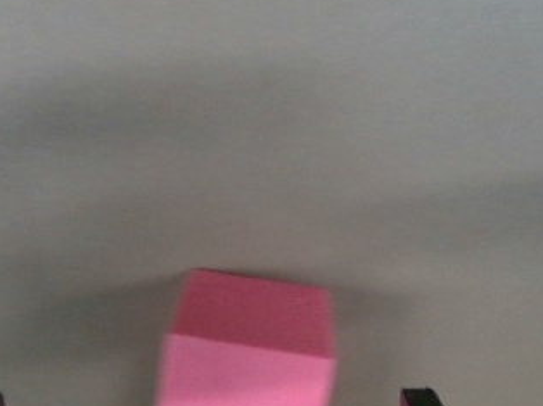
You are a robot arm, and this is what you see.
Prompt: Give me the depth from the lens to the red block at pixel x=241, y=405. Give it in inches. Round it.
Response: The camera's distance to the red block at pixel x=241, y=405 comes out to 10 inches.

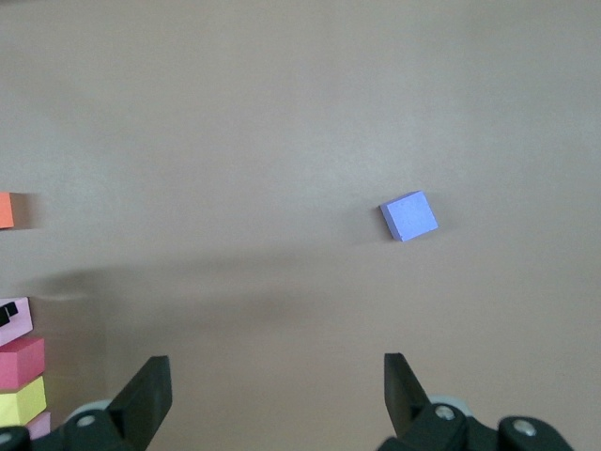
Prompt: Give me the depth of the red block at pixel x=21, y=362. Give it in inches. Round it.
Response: The camera's distance to the red block at pixel x=21, y=362 comes out to 23 inches.

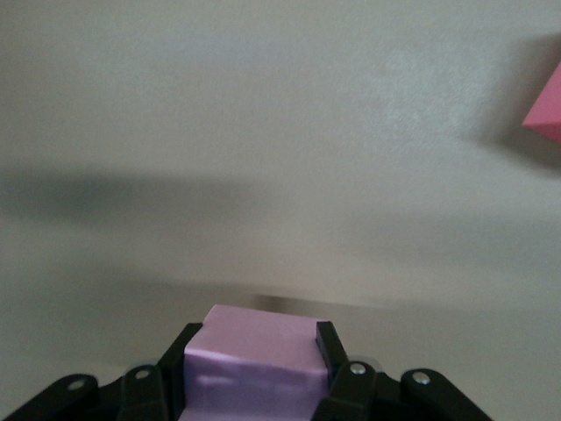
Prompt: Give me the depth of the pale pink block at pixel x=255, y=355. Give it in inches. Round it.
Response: The camera's distance to the pale pink block at pixel x=255, y=355 comes out to 5 inches.

